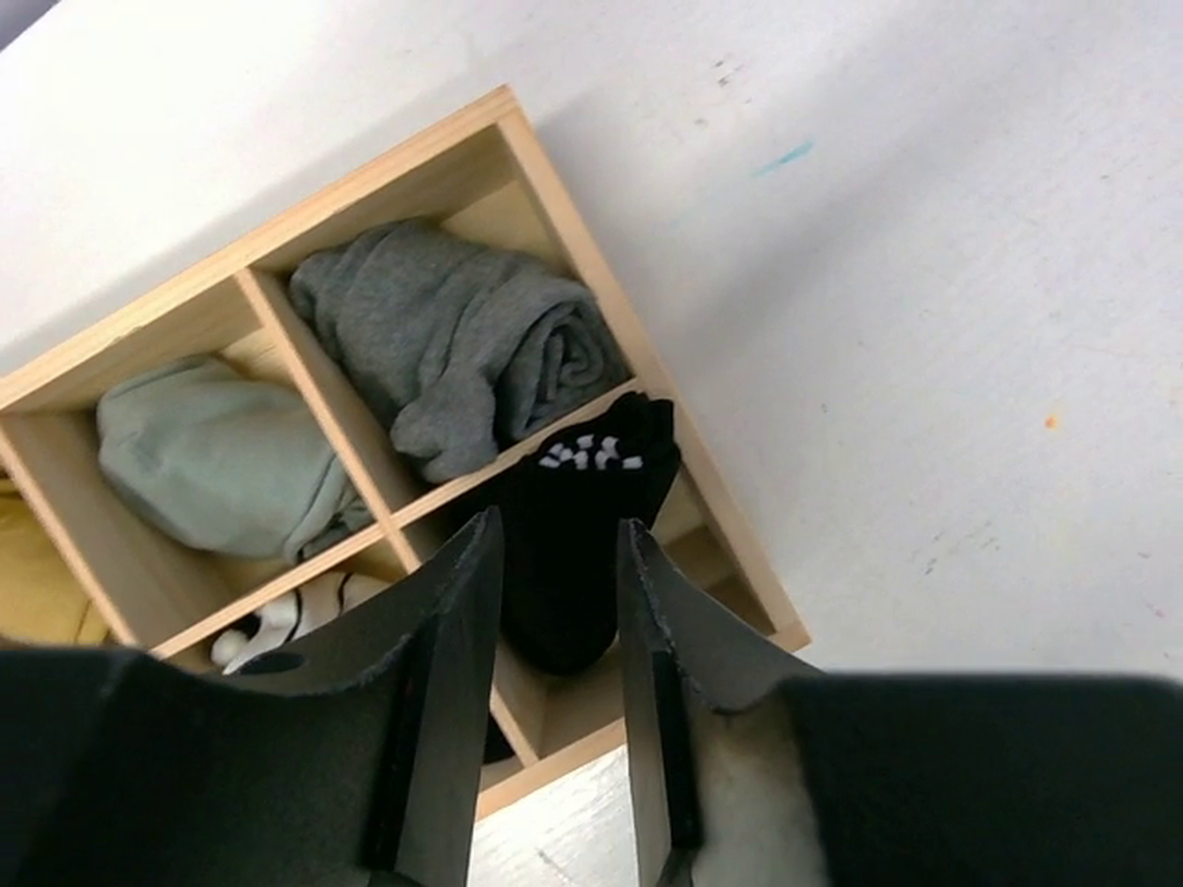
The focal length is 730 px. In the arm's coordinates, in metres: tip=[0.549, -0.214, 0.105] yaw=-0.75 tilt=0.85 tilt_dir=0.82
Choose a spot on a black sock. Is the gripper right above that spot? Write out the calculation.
Black sock: pixel (605, 470)
Spot straight below the gripper: (565, 515)
Offset right in the picture ≈ 0.009 m
Offset up in the picture ≈ 0.012 m
Picture right, in the arm's axes = (cos(yaw), sin(yaw)) = (cos(-0.75), sin(-0.75)) = (0.732, -0.682)
Picture up, in the arm's axes = (-sin(yaw), cos(yaw)) = (0.682, 0.732)
Move = offset right × picture right + offset up × picture up = 0.009 × (0.732, -0.682) + 0.012 × (0.682, 0.732) = (0.015, 0.003) m
New position = tip + move = (0.549, -0.214) + (0.015, 0.003) = (0.564, -0.211) m
Distance to move = √(0.015² + 0.003²) = 0.015 m
Lined up (within 0.02 m)? 0.015 < 0.02, so yes
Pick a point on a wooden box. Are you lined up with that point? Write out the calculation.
Wooden box: pixel (477, 174)
Spot straight below the gripper: (565, 515)
Offset right in the picture ≈ -0.027 m
Offset up in the picture ≈ 0.092 m
Picture right, in the arm's axes = (cos(yaw), sin(yaw)) = (cos(-0.75), sin(-0.75)) = (0.732, -0.682)
Picture up, in the arm's axes = (-sin(yaw), cos(yaw)) = (0.682, 0.732)
Move = offset right × picture right + offset up × picture up = -0.027 × (0.732, -0.682) + 0.092 × (0.682, 0.732) = (0.043, 0.086) m
New position = tip + move = (0.549, -0.214) + (0.043, 0.086) = (0.592, -0.128) m
Distance to move = √(0.043² + 0.086²) = 0.096 m
Lined up (within 0.02 m)? 0.096 ≥ 0.02, so no
